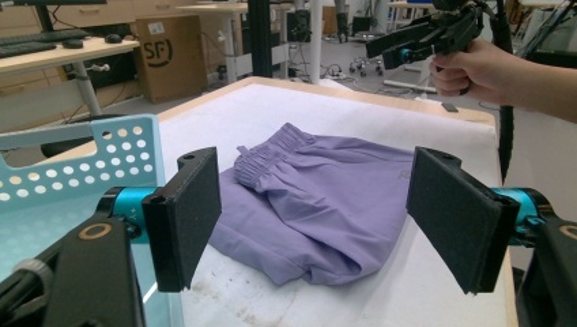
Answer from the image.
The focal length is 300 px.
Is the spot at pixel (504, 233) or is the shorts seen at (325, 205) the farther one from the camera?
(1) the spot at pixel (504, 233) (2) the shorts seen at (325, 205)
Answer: (2) the shorts seen at (325, 205)
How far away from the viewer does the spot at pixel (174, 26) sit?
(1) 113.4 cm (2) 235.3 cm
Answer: (2) 235.3 cm
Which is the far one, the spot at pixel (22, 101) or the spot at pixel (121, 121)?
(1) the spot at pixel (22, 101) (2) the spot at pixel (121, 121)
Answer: (1) the spot at pixel (22, 101)
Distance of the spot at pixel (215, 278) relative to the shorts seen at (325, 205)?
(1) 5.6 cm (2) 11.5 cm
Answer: (2) 11.5 cm
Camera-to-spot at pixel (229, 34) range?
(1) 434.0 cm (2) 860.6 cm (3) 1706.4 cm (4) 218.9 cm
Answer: (4) 218.9 cm
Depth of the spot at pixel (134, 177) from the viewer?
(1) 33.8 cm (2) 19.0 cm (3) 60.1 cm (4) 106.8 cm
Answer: (1) 33.8 cm
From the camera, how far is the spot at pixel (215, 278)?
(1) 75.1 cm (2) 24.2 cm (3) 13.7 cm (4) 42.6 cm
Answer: (2) 24.2 cm
